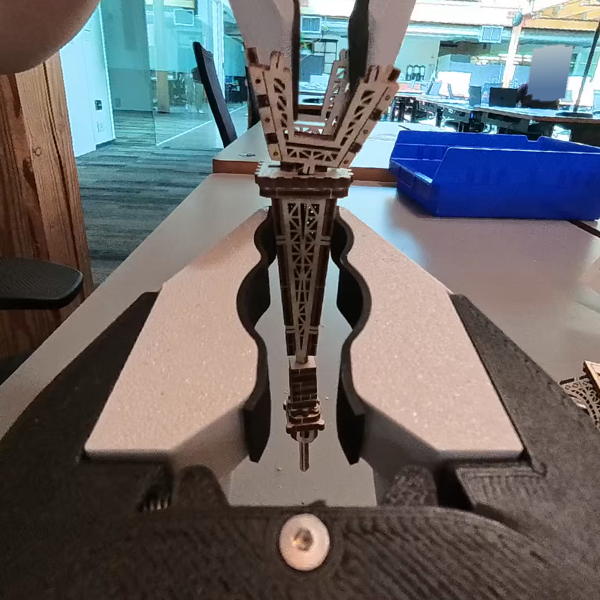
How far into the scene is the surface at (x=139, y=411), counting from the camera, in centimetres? The surface at (x=139, y=411) is at a depth of 7.2 centimetres.
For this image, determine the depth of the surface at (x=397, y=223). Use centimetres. From where the picture was taken, the surface at (x=397, y=223) is about 56.9 centimetres away.
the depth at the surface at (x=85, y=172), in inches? Measured from the camera, the surface at (x=85, y=172) is 154.3 inches away.
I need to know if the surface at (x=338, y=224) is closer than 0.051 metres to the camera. no
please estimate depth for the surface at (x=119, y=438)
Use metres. The estimated depth of the surface at (x=119, y=438) from the camera is 0.068 metres.
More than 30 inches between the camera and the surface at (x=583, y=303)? no
